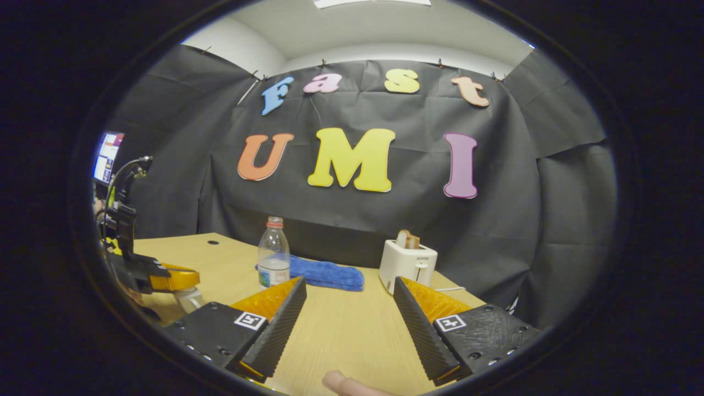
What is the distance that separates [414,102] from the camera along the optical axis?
703 mm

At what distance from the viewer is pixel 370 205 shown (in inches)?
26.85

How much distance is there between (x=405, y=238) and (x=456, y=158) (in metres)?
0.405

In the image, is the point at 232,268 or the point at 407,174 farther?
the point at 407,174

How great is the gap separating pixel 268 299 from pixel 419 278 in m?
0.424

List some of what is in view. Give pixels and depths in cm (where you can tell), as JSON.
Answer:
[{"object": "bottle", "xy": [273, 252], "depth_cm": 27.2}, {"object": "pale teapot", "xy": [190, 299]}]

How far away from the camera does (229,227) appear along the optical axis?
0.824m

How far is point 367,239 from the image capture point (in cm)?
68.1

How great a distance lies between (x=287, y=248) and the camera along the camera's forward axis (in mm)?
297

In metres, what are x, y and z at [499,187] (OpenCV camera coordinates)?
(0.593, -0.069, 0.532)

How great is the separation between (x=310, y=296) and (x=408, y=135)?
0.753m

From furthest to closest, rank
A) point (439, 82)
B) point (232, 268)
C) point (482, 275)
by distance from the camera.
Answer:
1. point (439, 82)
2. point (482, 275)
3. point (232, 268)

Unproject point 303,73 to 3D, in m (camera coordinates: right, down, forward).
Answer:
(-0.375, -1.088, 0.943)

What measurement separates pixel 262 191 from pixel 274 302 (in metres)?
0.814

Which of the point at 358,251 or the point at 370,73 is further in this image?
the point at 370,73

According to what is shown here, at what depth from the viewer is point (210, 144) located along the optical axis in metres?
0.907

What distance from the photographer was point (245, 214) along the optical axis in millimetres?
788

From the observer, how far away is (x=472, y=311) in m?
0.061
